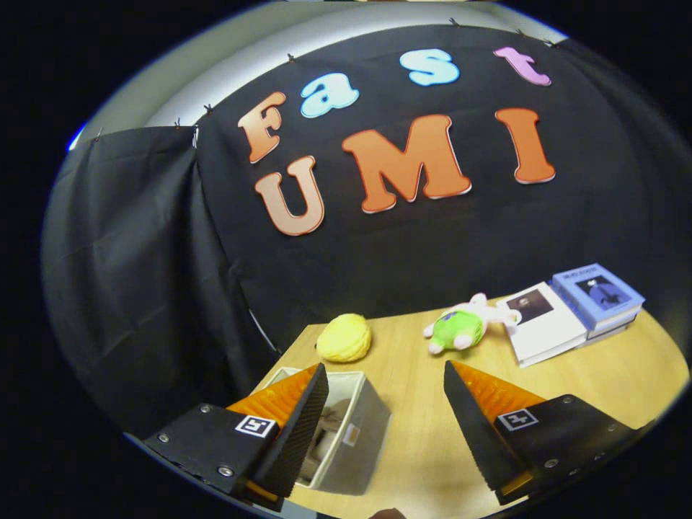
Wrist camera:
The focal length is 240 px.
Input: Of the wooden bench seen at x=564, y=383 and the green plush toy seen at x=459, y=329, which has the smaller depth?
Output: wooden bench
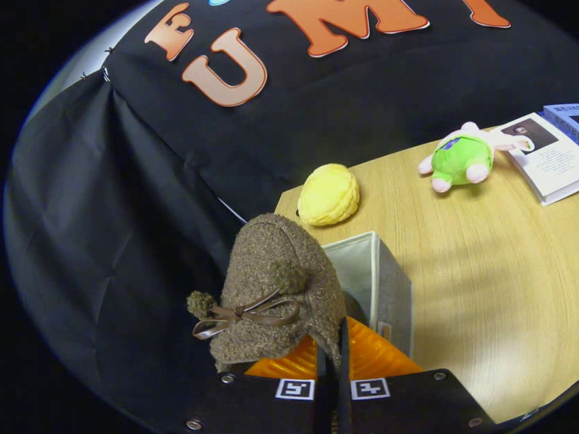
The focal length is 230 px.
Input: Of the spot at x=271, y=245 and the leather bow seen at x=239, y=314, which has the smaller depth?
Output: leather bow seen at x=239, y=314
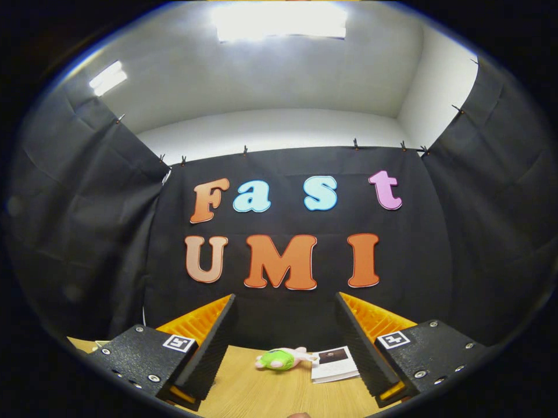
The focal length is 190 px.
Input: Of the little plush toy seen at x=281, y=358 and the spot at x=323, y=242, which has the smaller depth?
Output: little plush toy seen at x=281, y=358
